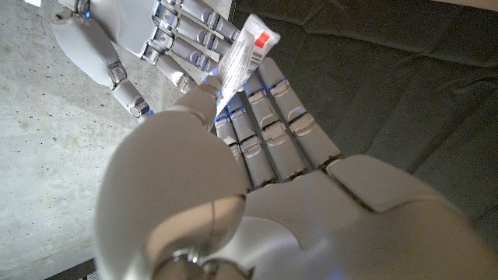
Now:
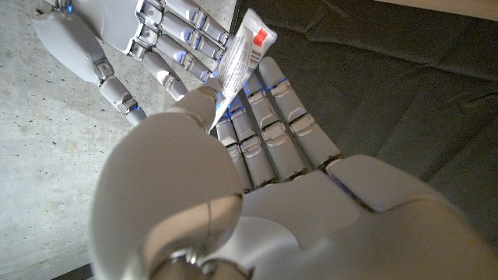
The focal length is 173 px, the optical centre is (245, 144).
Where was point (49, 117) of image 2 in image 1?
[49, 113]
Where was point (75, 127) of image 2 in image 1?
[75, 123]
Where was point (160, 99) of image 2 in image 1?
[159, 93]
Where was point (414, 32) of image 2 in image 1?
[408, 22]
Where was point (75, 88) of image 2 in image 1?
[74, 83]
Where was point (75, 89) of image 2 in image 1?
[74, 84]
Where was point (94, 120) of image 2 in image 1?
[94, 116]
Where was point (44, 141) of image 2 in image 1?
[45, 137]
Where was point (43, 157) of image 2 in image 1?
[44, 153]
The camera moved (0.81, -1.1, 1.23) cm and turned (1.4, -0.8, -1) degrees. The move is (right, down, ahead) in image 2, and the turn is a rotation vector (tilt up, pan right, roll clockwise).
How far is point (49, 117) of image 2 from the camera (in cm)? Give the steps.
Same point in image 1: (49, 113)
Lens distortion: small
Corrected for the turn = (49, 113) rotated by (-1.4, 0.8, 1) degrees = (56, 114)
Disparity in x = 56 - 49 = 7 px, too small to triangulate
Estimated depth ~ 57.4 cm
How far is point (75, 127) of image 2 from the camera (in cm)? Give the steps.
Same point in image 1: (75, 123)
Lens distortion: small
Corrected for the turn = (75, 123) rotated by (-1.4, 0.8, 1) degrees = (81, 125)
Disparity in x = 81 - 75 = 6 px, too small to triangulate
Estimated depth ~ 63.2 cm
